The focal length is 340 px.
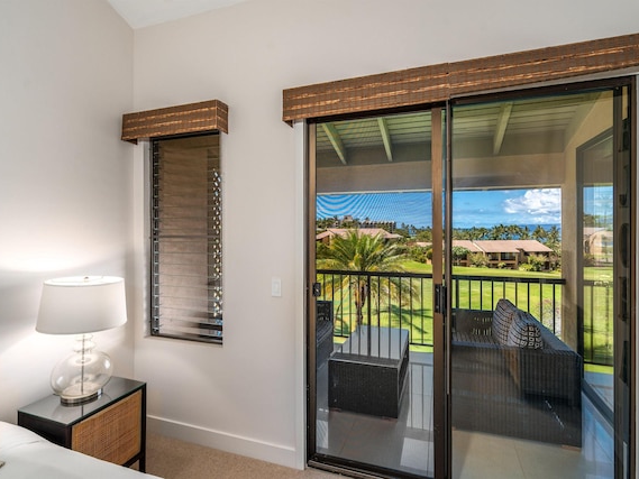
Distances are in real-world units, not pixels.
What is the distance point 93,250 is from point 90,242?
0.06 meters

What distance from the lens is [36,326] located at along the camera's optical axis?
1.83 m

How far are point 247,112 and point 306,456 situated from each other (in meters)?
2.22

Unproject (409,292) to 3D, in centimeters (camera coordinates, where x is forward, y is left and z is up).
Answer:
(196, -52, -30)

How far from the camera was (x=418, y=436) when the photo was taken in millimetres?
1960

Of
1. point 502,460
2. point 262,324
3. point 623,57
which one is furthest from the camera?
point 262,324

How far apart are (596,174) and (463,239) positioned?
666mm

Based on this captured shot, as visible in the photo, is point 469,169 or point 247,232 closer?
point 469,169

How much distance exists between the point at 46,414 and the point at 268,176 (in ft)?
5.67

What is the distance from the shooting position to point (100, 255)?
2.39m

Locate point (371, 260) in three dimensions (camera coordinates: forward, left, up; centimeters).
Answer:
(206, -31, -13)

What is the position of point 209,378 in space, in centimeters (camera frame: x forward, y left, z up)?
(238, 76, -96)

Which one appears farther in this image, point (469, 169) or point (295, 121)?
point (295, 121)

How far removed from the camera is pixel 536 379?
5.52 ft

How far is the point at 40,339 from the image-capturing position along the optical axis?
207cm

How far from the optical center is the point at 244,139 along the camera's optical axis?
7.48 feet

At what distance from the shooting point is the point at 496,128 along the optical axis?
176cm

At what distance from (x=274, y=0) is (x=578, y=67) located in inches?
70.2

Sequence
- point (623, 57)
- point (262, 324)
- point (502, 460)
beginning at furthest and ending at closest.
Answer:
point (262, 324)
point (502, 460)
point (623, 57)

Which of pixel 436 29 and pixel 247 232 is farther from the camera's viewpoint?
pixel 247 232

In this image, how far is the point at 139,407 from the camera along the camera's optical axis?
2074 millimetres

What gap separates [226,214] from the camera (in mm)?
2325

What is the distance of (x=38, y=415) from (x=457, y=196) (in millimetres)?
2430
